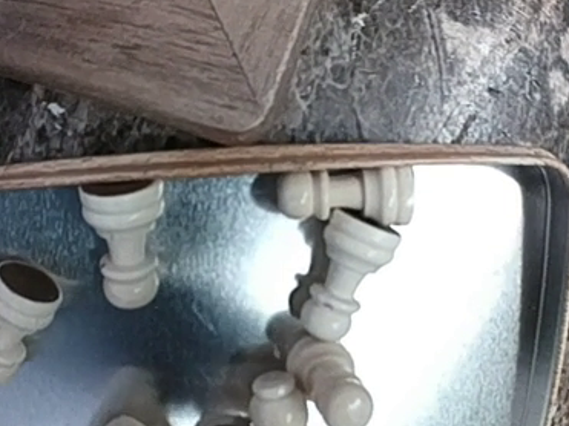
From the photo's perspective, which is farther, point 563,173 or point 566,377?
point 566,377

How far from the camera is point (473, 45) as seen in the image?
0.118m

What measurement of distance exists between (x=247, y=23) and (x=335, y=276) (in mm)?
54

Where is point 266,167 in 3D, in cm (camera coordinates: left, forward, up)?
(0.3, 9.8, 0.8)

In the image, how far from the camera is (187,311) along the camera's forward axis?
0.113 meters

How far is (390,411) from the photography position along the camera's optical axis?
0.125 m

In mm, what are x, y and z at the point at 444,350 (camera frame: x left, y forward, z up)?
(-40, 125, -34)

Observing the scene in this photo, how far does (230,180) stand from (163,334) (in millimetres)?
38

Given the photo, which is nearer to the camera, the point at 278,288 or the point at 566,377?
the point at 278,288

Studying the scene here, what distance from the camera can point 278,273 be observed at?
4.50 inches

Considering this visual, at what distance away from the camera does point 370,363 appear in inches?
4.81

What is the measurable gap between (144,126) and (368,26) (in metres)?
0.054

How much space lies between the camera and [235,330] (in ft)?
0.376

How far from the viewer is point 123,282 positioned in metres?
0.099

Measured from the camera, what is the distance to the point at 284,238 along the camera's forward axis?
11.4 centimetres

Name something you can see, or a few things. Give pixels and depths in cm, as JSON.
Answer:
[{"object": "grey metal tray", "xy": [488, 356], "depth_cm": 12.8}]

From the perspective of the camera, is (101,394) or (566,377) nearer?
(101,394)

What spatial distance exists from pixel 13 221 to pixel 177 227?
0.122ft
